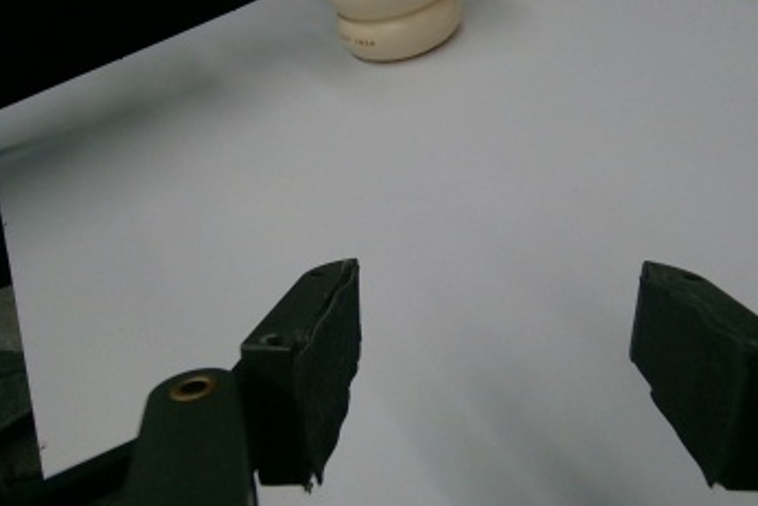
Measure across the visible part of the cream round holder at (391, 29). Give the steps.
Real span ≈ 9.0 cm
Edges: (338, 27), (456, 27)
Apparent span = 456 - 338 = 118 px
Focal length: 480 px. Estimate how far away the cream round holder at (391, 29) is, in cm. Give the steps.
Distance = focal length × real span / apparent span = 480 × 9.0 / 118 = 36.6 cm
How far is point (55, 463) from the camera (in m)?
0.203
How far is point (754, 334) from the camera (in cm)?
7.0
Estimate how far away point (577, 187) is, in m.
0.248
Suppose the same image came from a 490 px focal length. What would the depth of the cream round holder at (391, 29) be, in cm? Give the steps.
Distance = focal length × real span / apparent span = 490 × 9.0 / 118 = 37.4 cm
